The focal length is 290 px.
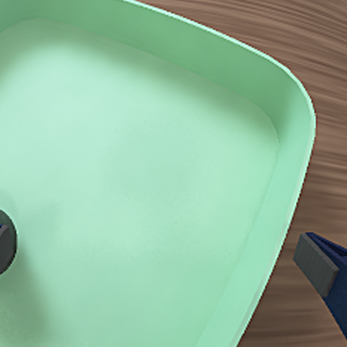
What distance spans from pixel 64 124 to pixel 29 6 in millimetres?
119

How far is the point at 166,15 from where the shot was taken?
0.528 ft

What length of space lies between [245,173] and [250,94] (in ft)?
0.186

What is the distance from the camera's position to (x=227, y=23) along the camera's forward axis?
227 millimetres

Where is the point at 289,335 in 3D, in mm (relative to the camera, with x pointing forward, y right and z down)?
(147, 73, 97)

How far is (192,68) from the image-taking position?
0.194m

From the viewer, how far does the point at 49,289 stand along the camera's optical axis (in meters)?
0.137

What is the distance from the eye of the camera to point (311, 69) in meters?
0.222

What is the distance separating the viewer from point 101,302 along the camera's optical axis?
13.9 centimetres

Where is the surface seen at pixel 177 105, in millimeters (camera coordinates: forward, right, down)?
(186, 3, -45)

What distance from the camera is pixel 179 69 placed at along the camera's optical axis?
7.76 inches

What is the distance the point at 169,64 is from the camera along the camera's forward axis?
197mm

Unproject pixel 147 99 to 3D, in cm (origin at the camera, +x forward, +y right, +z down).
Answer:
(18.5, -1.6, -4.9)

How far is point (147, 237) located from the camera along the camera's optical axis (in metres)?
0.155
